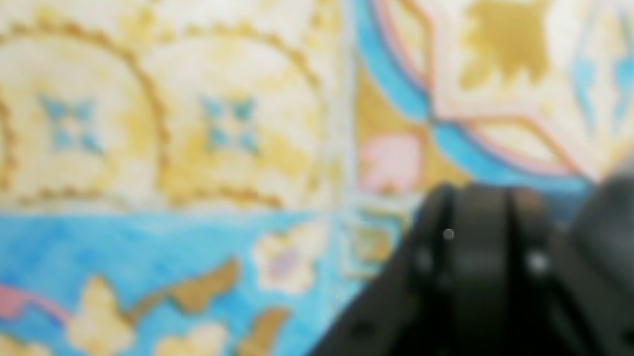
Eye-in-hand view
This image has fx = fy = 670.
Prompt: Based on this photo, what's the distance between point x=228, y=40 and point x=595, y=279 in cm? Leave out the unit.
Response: 7.7

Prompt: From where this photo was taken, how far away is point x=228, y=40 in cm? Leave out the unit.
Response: 12.8

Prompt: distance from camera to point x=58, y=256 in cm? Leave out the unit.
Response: 14.0

